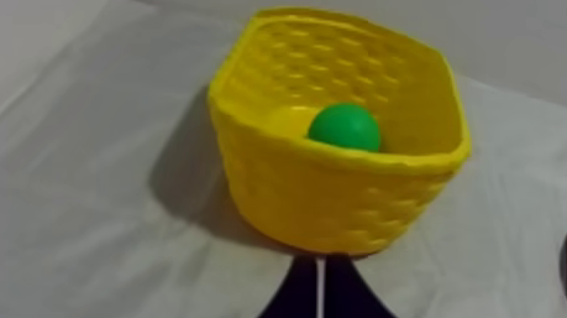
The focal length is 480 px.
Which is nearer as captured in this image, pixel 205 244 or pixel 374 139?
pixel 205 244

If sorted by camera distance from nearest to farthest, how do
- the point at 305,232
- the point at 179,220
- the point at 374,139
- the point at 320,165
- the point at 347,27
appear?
1. the point at 320,165
2. the point at 305,232
3. the point at 179,220
4. the point at 374,139
5. the point at 347,27

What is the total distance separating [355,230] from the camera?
1.122ft

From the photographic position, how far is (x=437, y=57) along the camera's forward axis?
445 millimetres

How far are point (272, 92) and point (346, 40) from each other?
0.311ft

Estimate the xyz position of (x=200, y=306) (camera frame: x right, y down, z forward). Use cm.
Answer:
(-5.8, 10.2, 31.9)

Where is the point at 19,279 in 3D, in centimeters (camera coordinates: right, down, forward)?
(-19.7, 8.7, 30.7)

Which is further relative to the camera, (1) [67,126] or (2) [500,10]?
(2) [500,10]

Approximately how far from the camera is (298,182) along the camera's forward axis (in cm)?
31.2

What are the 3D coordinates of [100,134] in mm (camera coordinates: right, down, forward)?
(-182, -25, 451)

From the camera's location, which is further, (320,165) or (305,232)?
(305,232)

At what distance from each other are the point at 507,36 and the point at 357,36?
0.300 meters

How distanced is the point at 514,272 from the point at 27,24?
1.866 ft

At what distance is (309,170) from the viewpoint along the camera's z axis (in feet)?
0.984

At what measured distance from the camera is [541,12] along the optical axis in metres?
0.602

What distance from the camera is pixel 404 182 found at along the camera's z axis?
304 mm

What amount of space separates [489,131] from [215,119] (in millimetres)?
390

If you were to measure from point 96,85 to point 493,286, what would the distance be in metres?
0.461

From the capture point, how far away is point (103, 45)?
595mm

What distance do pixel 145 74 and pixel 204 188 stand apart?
20.9 cm

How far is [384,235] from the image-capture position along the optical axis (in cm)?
35.4

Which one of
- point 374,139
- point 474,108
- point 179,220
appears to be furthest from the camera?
point 474,108

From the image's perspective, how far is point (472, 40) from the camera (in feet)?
2.126
